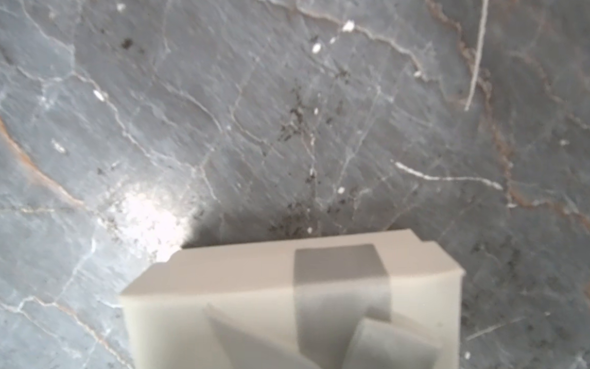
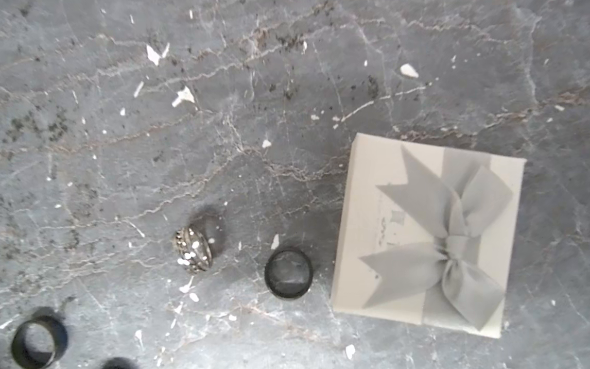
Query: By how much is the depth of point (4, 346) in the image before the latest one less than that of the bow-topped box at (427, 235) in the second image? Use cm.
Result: 4 cm
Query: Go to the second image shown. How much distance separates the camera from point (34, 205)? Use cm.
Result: Approximately 18 cm
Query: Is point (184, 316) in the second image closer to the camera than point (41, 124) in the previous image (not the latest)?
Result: No
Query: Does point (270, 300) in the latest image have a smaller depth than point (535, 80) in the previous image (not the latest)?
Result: No
